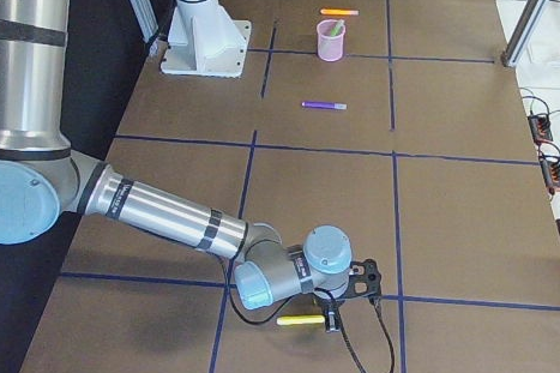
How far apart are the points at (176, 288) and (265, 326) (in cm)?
22.6
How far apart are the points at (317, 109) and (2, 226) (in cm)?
90.3
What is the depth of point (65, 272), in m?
1.04
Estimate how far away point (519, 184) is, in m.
1.18
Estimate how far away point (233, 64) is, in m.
1.42
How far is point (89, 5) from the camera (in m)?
1.23
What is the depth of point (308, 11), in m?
1.61
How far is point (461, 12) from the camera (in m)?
1.61
